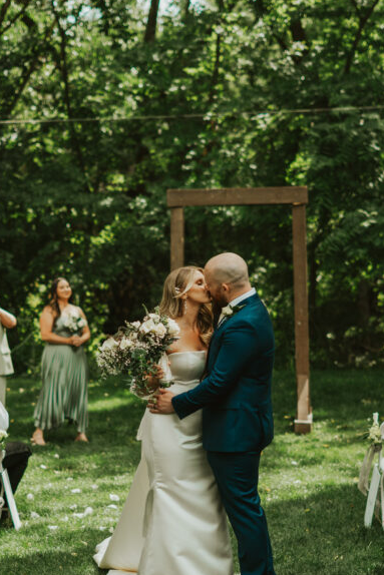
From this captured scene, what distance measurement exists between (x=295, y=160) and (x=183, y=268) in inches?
468

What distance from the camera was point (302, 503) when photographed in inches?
324

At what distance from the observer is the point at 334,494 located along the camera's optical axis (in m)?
8.52

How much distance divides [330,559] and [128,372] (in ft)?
6.82

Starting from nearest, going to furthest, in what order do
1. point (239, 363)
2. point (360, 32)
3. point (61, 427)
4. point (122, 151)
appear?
point (239, 363) → point (61, 427) → point (360, 32) → point (122, 151)

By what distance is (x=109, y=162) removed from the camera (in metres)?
21.2

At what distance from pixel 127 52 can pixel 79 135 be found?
2.69 metres

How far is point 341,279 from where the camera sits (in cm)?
2161

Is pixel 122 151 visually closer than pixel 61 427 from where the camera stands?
No

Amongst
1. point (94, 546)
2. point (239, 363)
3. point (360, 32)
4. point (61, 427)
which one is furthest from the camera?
point (360, 32)

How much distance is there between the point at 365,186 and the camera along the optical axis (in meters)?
16.6

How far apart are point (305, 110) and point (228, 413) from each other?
1209 centimetres

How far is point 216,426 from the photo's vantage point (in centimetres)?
556

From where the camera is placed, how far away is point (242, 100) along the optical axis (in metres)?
17.7

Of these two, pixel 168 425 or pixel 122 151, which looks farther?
pixel 122 151

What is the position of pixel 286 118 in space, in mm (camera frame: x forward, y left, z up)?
(17342, -1685, 3014)

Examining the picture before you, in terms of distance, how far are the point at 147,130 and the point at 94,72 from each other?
5.69ft

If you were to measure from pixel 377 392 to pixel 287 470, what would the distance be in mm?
5520

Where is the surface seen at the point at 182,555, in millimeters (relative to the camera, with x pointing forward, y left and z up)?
(5578, 53, -1606)

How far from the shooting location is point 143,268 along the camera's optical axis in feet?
72.1

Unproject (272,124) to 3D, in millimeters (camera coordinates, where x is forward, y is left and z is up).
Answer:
(17311, -1432, 2904)

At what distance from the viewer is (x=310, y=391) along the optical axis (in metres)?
15.5

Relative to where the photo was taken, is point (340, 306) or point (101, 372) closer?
point (101, 372)
